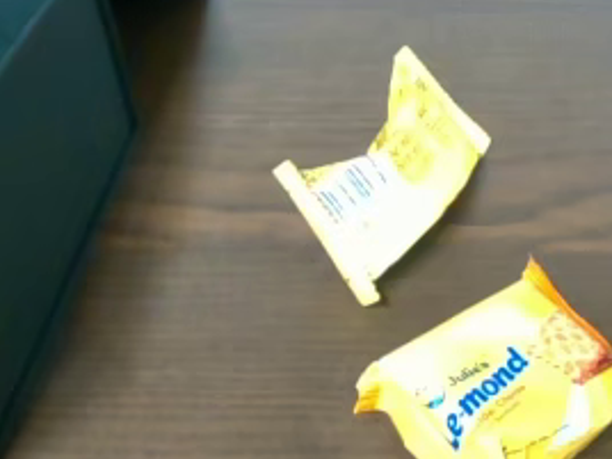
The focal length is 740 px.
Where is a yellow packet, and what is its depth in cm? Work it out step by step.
Pixel: (508, 384)
Opposite edges: (436, 329), (576, 453)
Size in the image = √((576 - 436)² + (453 - 329)²) = 187 px
True size ≈ 5.3 cm
Distance from the camera = focal length × true size / size in the image = 740 × 5.3 / 187 = 21.0 cm
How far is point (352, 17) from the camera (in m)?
0.403
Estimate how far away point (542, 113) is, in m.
0.342
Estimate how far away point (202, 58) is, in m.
0.375
